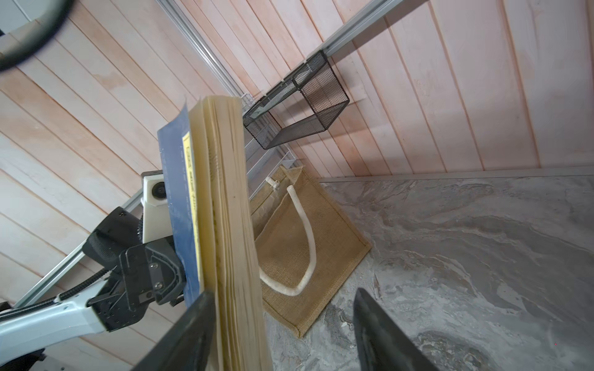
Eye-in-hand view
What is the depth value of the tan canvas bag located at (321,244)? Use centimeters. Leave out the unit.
45.1

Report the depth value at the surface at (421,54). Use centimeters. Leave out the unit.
40.6

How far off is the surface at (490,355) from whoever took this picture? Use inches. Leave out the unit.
10.5

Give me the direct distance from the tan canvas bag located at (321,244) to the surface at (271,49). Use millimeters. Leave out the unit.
529

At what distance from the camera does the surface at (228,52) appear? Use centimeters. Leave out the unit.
75.8

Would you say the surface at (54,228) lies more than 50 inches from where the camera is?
No.

